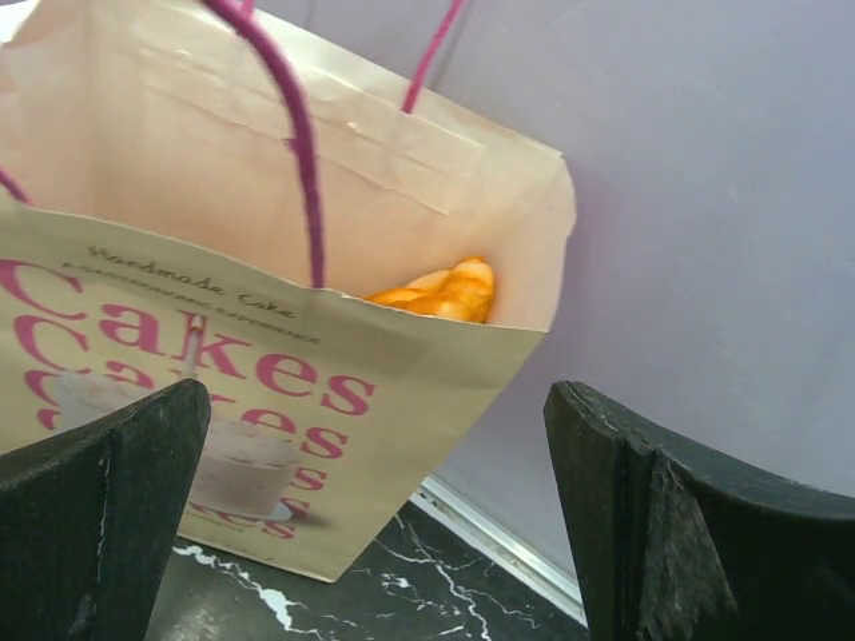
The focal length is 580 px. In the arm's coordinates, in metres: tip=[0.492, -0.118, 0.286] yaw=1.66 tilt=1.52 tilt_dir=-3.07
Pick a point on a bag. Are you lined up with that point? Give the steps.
Bag: at (92, 192)
Spot straight below the gripper: (254, 603)
Offset right in the image ~ -0.121 m
Offset up in the image ~ 0.157 m
Image right, in the arm's axes = (cos(yaw), sin(yaw)) = (cos(1.66), sin(1.66)) = (-0.089, 0.996)
Image up, in the arm's axes = (-sin(yaw), cos(yaw)) = (-0.996, -0.089)
Move = offset right * image right + offset up * image up = -0.121 * (-0.089, 0.996) + 0.157 * (-0.996, -0.089) = (-0.146, -0.134) m
Goal = tip + move = (0.492, -0.118) + (-0.146, -0.134) = (0.346, -0.252) m
Length of the move = sqrt((-0.146)**2 + (-0.134)**2) = 0.198 m
Lined up (within 0.02 m)? 0.198 >= 0.02, so no
